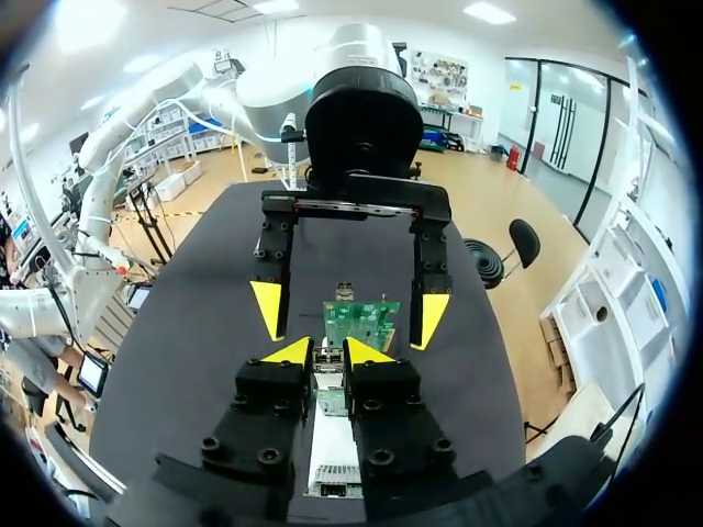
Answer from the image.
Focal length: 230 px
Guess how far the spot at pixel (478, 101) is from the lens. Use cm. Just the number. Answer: 307.9
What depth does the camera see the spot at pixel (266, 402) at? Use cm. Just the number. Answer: 6.8
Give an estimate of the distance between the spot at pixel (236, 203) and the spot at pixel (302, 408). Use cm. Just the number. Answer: 64.7
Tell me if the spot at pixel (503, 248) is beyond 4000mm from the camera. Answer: Nope.
